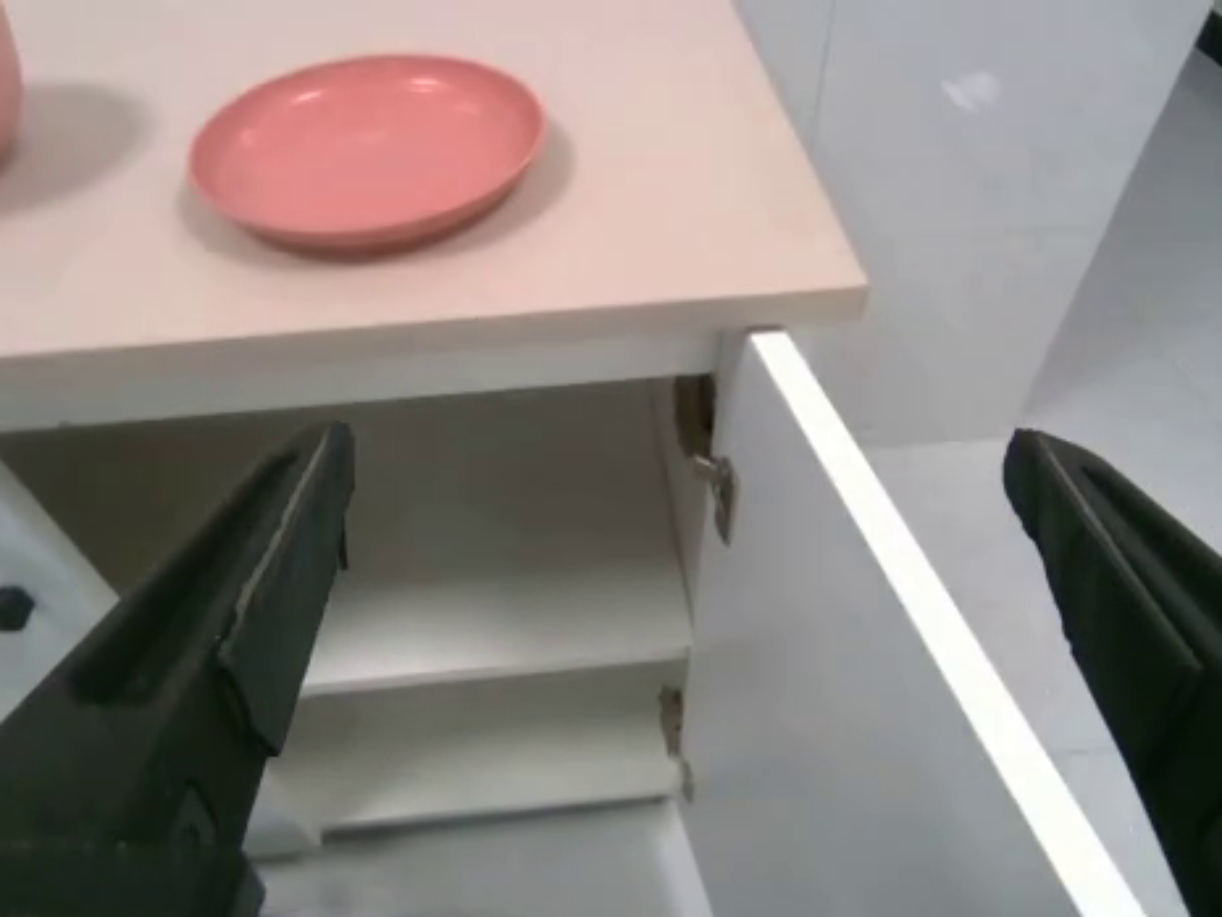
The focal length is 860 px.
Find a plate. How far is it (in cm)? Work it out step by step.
Position in the image: (366, 151)
Endpoints: (189, 172), (542, 140)
Apparent size = √((542 - 189)² + (172 - 140)²) = 354 px
Actual size ≈ 16.1 cm
Depth = focal length · actual size / apparent size = 860 · 16.1 / 354 = 39.1 cm
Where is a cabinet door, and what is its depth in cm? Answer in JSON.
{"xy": [928, 655], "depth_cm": 27.9}
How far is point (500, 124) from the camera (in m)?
0.435
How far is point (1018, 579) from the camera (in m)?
1.142
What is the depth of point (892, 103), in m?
0.890
